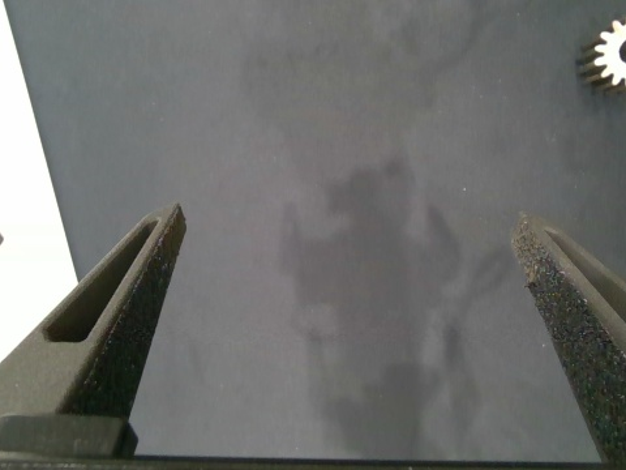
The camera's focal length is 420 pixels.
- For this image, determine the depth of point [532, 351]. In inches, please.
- 12.6 in
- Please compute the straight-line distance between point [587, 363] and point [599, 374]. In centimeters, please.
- 0.4 cm
